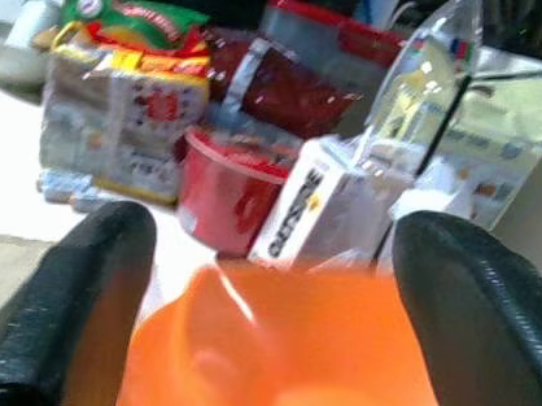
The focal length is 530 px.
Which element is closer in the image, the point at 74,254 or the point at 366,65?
the point at 74,254

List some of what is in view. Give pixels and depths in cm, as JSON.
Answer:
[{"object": "bowl", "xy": [305, 393], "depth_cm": 29.0}]

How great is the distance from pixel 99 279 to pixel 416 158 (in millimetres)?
402

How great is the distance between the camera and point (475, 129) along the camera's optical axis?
0.48 meters

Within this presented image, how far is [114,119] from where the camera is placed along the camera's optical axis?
467 millimetres

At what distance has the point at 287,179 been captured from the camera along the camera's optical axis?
42.4 centimetres

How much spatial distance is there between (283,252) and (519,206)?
11.96 inches

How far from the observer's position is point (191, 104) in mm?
476

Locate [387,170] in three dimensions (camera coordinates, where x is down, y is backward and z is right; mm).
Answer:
(-25, -417, 89)

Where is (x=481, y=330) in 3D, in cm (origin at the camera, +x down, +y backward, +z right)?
(1.7, -7.3, 2.8)

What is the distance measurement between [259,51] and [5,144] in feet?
0.89

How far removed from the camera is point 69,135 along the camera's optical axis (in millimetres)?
470

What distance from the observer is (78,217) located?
0.43 meters

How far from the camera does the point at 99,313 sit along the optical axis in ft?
0.22

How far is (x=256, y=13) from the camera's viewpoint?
1.991 ft

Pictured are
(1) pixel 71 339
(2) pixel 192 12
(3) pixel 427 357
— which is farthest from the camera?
(2) pixel 192 12

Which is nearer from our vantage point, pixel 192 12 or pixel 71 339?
pixel 71 339

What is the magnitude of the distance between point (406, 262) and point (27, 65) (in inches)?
25.35
